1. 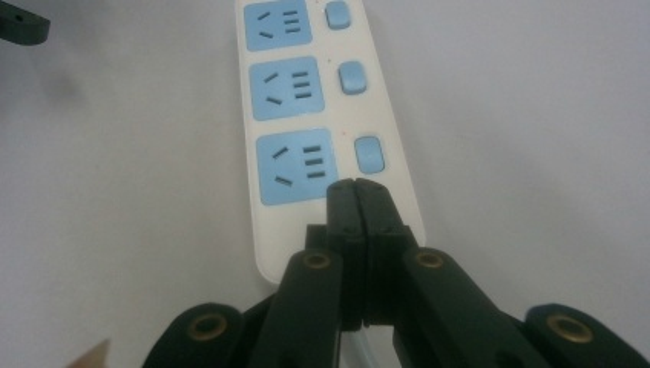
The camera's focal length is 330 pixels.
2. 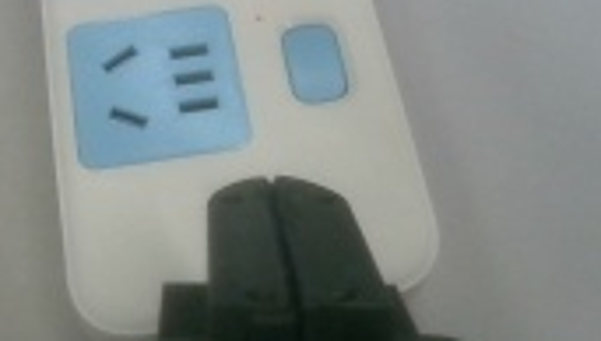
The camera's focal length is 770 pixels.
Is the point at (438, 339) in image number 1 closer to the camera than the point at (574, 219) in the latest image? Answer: Yes
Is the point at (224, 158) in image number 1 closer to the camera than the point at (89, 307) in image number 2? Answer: No
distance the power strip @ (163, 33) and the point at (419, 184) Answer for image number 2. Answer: 2.4 inches
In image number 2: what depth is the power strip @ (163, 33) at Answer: 6.2 inches
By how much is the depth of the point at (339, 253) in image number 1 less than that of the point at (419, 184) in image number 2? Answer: 2.9 inches
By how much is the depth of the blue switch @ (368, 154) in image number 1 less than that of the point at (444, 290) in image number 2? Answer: 0.9 inches
